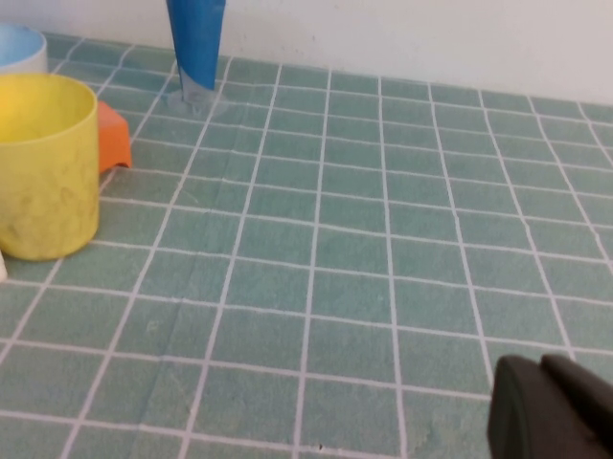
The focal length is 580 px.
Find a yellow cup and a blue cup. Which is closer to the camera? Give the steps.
Yellow cup: pixel (43, 163), depth ≈ 29.3 cm
Blue cup: pixel (17, 49), depth ≈ 38.4 cm
Compare the depths: 29.3 < 38.4
Closer to the camera: yellow cup
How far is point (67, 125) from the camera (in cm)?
34.5
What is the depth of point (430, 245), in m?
0.388
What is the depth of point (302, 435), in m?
0.273
